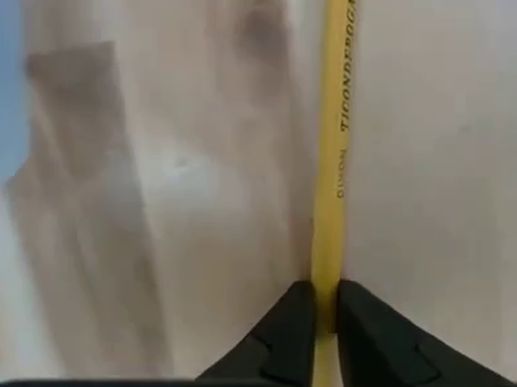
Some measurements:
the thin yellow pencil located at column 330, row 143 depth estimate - 9.3 cm.
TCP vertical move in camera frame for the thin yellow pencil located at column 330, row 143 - Up.
